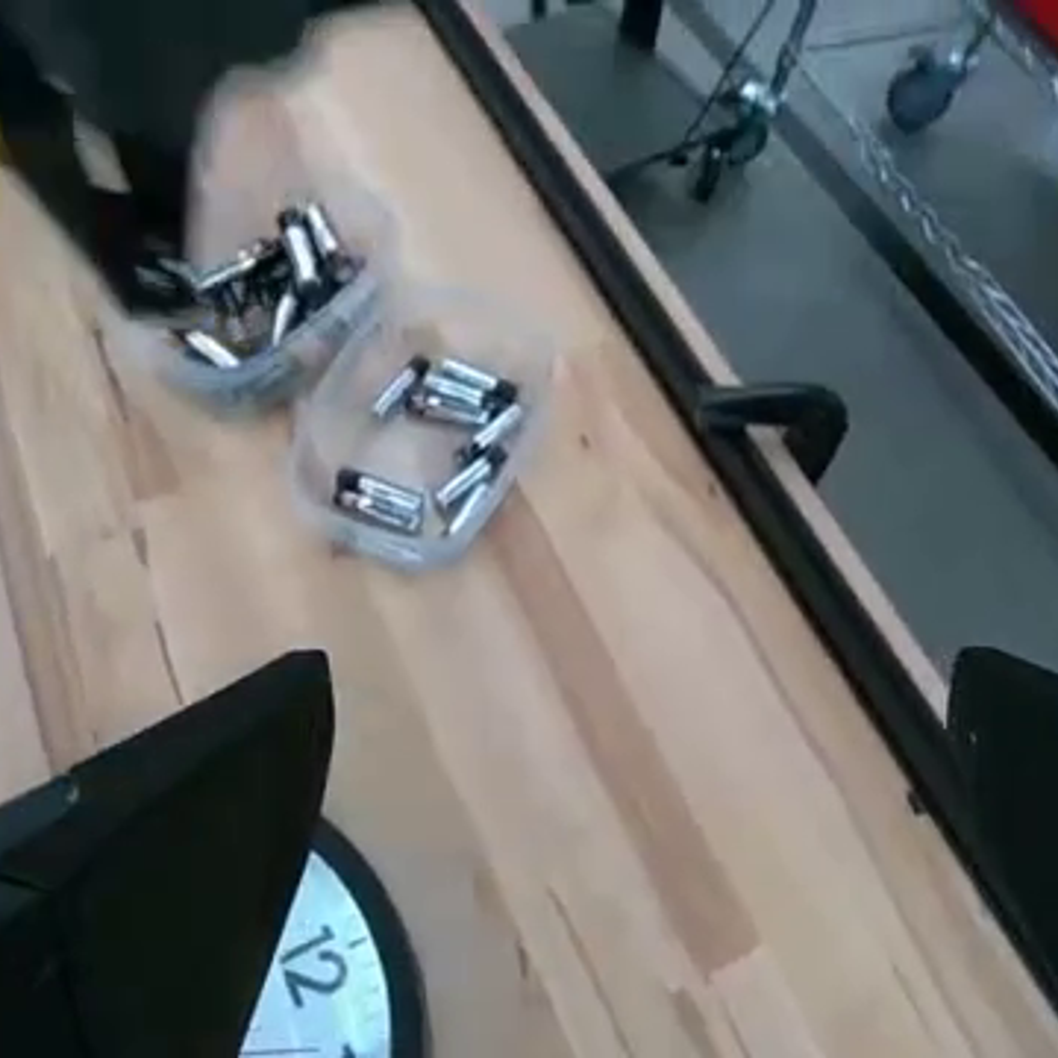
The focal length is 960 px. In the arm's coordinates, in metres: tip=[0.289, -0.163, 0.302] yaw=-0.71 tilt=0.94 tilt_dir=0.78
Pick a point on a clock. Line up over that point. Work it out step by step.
Clock: at (342, 994)
Going straight down, the gripper lands at: (490, 1007)
Error right in the picture ≈ -0.053 m
Error up in the picture ≈ -0.001 m
Picture right, in the arm's axes = (cos(yaw), sin(yaw)) = (cos(-0.71), sin(-0.71)) = (0.758, -0.652)
Picture up, in the arm's axes = (-sin(yaw), cos(yaw)) = (0.652, 0.758)
Move = error right · picture right + error up · picture up = -0.053 · (0.758, -0.652) + (-0.001) · (0.652, 0.758) = (-0.041, 0.034) m
Goal = tip + move = (0.289, -0.163) + (-0.041, 0.034) = (0.248, -0.129) m
Distance to move = √((-0.041)² + 0.034²) = 0.053 m
Already lined up (within 0.02 m)? 0.053 ≥ 0.02, so no
